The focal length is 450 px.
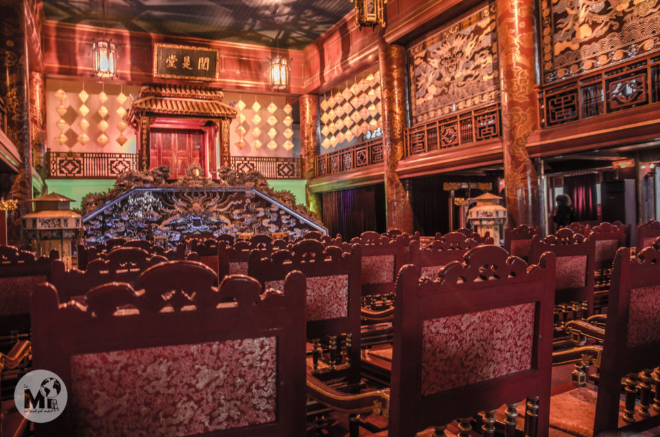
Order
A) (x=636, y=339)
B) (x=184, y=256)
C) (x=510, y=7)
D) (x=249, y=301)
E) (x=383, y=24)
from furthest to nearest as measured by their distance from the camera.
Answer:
(x=383, y=24), (x=510, y=7), (x=184, y=256), (x=636, y=339), (x=249, y=301)

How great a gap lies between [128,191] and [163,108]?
311cm

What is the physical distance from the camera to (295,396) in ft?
3.43

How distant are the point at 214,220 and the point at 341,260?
7238 mm

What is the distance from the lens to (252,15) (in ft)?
34.5

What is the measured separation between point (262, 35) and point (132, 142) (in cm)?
448

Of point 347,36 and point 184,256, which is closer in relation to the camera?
point 184,256

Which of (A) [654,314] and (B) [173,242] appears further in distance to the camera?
(B) [173,242]

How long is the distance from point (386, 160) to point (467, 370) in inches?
300

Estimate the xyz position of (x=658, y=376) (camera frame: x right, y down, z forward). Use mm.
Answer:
(1139, 549, 1562)

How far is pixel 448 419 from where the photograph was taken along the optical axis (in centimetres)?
117

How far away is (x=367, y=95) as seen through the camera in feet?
32.1

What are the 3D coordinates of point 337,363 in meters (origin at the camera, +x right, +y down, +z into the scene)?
(0.03, 0.65, 2.04)

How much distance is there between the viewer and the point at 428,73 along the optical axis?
326 inches

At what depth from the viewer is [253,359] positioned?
1.01 m

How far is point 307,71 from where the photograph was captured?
1231cm

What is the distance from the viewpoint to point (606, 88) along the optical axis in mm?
5266

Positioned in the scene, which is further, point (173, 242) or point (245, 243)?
point (173, 242)

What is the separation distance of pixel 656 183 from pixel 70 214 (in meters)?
8.23

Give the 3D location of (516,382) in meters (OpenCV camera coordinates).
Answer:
(0.53, 0.46, 1.27)

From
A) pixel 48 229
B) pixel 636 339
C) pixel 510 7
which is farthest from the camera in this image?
pixel 510 7

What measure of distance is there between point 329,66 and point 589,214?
682 cm

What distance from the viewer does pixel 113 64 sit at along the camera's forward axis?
30.3 ft
